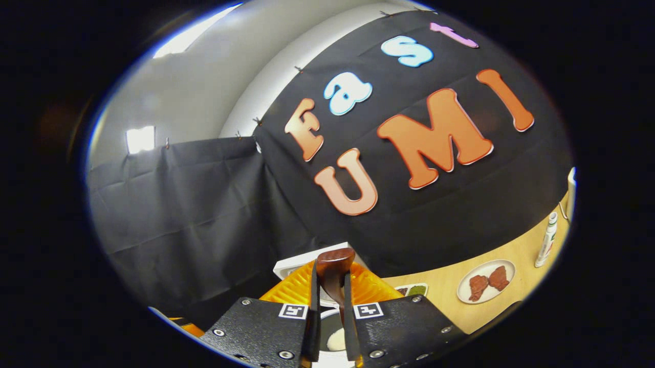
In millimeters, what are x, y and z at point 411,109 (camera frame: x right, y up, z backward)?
(305, 327, -489)

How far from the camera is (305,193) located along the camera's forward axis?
92.7cm

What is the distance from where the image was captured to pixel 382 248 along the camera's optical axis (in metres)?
0.72

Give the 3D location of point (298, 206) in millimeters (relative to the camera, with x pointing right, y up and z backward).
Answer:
(-186, -129, -987)

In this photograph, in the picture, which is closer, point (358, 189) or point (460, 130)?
point (460, 130)

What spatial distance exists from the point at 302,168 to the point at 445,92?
812 mm

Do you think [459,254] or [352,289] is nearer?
[352,289]

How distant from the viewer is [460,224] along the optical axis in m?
0.49

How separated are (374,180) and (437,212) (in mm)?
306

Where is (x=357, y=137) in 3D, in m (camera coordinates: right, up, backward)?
(0.121, 0.240, -0.654)

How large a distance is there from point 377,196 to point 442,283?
502mm

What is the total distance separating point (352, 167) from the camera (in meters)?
0.70

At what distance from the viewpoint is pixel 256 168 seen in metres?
1.07

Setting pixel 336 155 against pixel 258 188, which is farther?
pixel 258 188

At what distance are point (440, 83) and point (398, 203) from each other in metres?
0.58

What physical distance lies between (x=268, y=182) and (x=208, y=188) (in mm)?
410

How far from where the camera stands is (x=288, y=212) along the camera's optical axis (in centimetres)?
103.1

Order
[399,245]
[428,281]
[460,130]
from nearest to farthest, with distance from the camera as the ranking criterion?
[460,130] < [428,281] < [399,245]

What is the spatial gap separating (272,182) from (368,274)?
1.04 metres

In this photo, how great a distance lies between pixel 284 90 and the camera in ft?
2.83

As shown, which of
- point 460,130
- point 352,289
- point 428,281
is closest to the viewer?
point 352,289

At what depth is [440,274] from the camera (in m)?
0.45

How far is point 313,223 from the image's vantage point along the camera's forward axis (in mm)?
940
